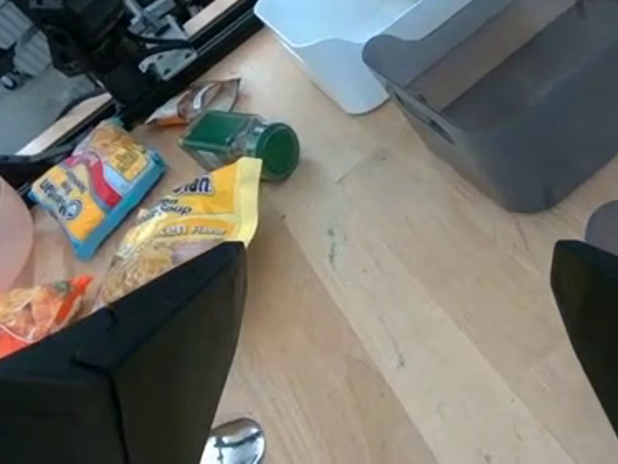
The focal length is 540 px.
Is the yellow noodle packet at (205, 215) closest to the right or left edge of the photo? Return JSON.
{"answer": "left"}
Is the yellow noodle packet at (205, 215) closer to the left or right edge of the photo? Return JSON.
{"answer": "left"}
